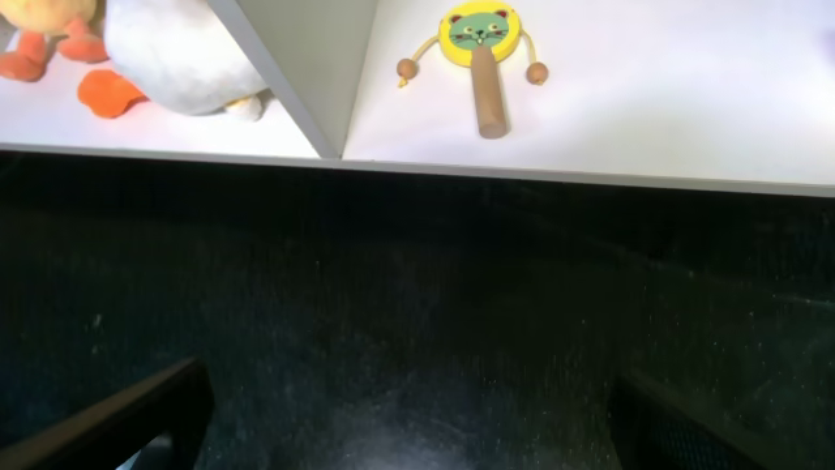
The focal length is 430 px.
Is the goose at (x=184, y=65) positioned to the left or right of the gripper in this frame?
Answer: left
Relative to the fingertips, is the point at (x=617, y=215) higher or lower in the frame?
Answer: higher
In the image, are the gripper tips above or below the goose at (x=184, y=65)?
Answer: below
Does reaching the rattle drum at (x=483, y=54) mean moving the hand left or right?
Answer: right
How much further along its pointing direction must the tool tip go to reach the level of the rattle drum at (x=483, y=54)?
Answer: approx. 20.8 centimetres
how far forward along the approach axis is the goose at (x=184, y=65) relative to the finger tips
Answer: approx. 17.6 centimetres
